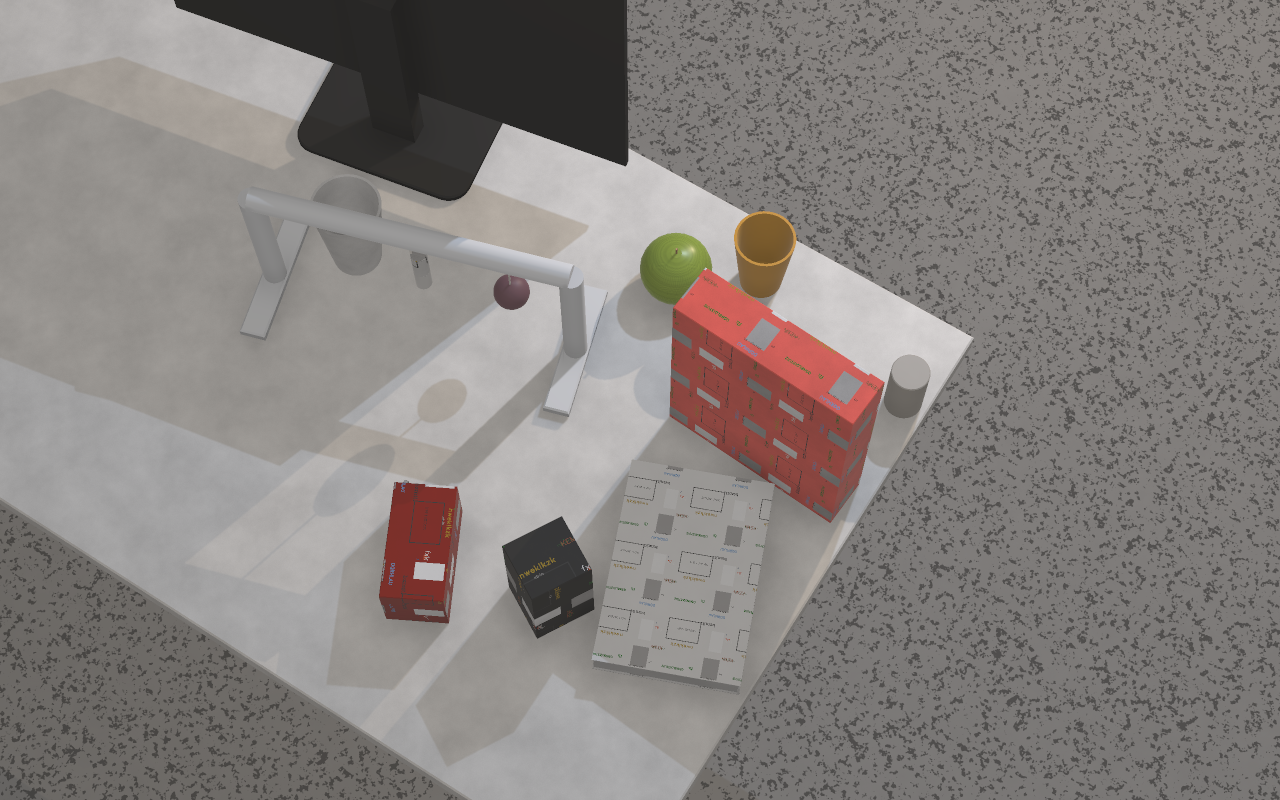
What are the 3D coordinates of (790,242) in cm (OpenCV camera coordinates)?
(16.8, -17.6, 236.4)

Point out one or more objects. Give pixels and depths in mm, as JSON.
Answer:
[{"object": "cylinder", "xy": [907, 386], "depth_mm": 2296}, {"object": "box", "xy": [421, 552], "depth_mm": 2223}]

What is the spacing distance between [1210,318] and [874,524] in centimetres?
62.0

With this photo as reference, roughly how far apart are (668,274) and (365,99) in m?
0.450

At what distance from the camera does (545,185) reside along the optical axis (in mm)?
2487

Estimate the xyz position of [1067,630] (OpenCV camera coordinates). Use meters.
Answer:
(0.606, 0.327, 3.005)

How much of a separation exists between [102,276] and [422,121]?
0.411 m

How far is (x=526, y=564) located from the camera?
7.080 feet

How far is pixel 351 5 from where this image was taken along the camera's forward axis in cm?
227.4

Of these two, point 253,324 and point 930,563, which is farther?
point 930,563

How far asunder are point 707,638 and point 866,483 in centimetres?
26.1

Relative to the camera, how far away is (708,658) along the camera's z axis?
2.219 metres

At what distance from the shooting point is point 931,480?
3.099 m

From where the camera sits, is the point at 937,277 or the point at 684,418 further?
the point at 937,277

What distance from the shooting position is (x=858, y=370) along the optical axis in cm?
209.0

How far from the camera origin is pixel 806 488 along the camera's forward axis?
227.7 cm

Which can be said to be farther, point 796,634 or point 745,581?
point 796,634

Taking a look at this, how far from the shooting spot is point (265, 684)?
2973 millimetres
